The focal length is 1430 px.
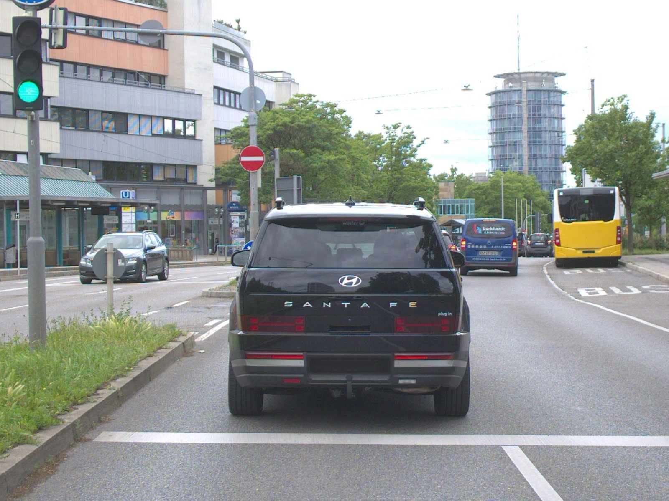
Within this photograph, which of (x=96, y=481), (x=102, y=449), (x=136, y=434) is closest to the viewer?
(x=96, y=481)

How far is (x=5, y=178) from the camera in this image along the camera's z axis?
6288 centimetres

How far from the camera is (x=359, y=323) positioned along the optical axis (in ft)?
32.8

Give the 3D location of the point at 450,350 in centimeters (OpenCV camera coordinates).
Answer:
(80, 68, 984)

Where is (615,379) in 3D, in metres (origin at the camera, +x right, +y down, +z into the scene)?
(2.89, 1.32, 14.69)

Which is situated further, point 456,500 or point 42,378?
point 42,378

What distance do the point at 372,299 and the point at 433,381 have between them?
0.75 meters

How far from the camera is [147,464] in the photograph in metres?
9.20

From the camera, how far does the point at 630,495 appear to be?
828 cm

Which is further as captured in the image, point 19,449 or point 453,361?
point 453,361

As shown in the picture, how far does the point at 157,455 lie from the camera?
9604 mm

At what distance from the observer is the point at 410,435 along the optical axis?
10415 mm

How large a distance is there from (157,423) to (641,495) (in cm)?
420

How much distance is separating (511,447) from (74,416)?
3.12 metres

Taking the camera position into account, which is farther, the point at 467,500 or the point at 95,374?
the point at 95,374

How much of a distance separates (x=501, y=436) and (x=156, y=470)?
9.18 feet

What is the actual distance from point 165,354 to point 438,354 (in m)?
5.71

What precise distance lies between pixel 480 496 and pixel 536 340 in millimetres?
11724

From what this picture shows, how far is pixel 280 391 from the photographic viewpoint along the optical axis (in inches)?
392

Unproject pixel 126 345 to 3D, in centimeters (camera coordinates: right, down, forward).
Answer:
(-218, 98, 1500)

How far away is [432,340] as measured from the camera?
32.7 ft

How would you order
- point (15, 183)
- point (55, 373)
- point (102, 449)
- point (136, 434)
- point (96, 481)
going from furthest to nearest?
point (15, 183), point (55, 373), point (136, 434), point (102, 449), point (96, 481)

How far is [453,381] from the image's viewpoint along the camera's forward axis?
10091 millimetres
